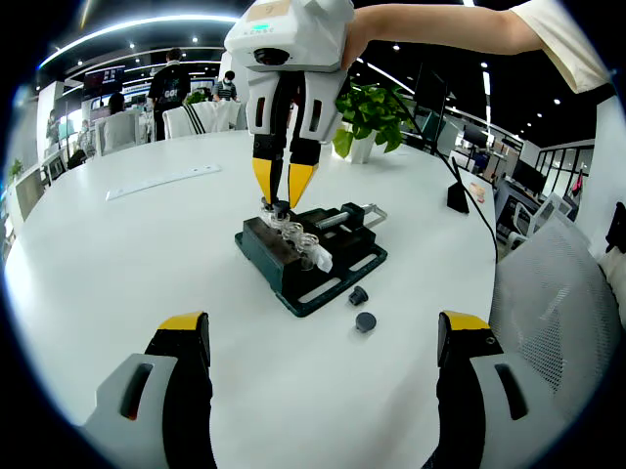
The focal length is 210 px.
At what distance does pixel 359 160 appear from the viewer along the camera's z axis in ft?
2.203

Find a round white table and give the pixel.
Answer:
(118, 283)

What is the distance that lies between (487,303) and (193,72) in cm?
667.1

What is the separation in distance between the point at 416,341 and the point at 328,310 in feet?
0.312

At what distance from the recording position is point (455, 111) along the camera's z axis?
14.460 feet

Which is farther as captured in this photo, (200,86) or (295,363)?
(200,86)

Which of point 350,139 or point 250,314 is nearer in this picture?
point 250,314

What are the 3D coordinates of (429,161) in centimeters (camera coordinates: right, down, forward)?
(69.4, -40.9, 113.3)

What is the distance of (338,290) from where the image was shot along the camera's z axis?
207 mm

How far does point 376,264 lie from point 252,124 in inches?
8.26

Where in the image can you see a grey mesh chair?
[562, 294]

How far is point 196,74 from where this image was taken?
3.767 meters

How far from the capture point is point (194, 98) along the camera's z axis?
2.036 m

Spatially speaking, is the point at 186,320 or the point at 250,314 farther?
the point at 250,314

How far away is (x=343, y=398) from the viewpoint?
0.116 metres

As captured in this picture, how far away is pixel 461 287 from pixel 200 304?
12.74 inches

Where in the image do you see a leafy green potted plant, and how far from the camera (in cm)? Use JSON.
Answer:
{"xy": [377, 111], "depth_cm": 53.9}

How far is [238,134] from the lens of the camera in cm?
88.6

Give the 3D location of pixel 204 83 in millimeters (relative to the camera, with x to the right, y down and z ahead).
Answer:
(-3066, -3817, 3913)

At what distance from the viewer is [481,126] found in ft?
13.425
